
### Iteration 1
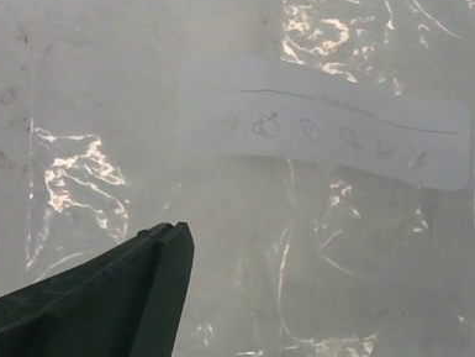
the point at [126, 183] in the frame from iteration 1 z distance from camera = 29.1 centimetres.

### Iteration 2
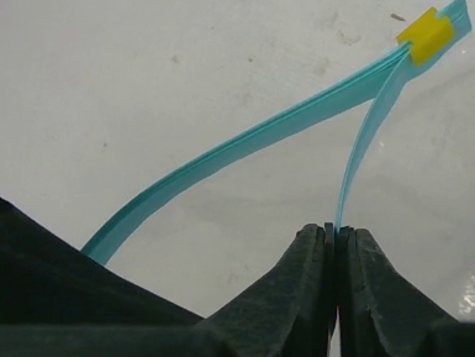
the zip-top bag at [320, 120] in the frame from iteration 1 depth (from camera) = 26.9 centimetres.

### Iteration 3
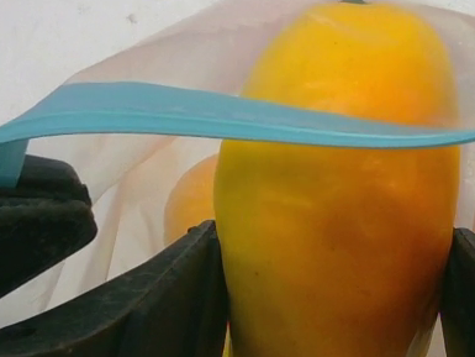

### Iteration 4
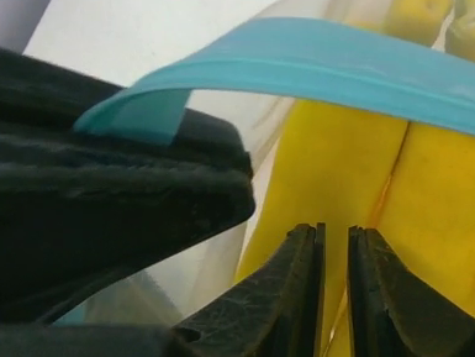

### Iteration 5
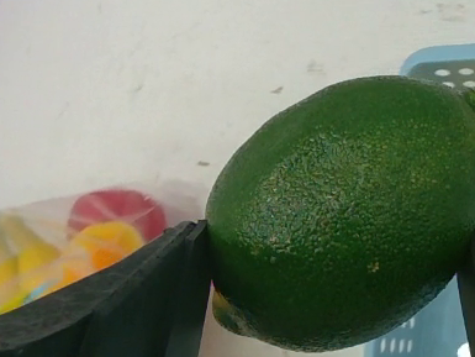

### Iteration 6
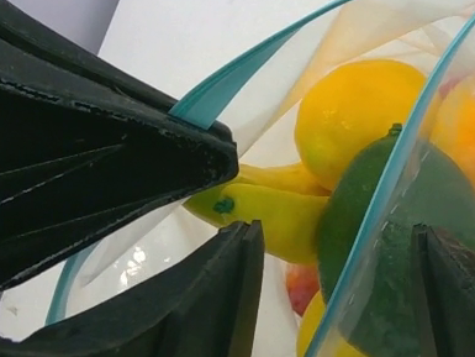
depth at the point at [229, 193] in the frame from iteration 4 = 8.5 centimetres.
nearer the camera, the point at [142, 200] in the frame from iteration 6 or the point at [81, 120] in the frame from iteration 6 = The point at [81, 120] in the frame from iteration 6.
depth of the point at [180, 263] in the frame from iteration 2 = 45.3 centimetres.
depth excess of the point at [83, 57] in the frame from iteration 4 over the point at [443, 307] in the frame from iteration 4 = 39.9 centimetres.
